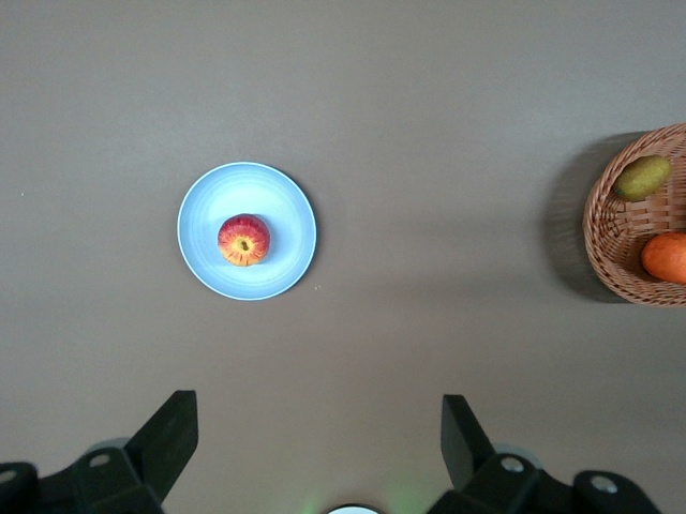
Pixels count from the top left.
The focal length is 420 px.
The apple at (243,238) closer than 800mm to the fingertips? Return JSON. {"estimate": true}
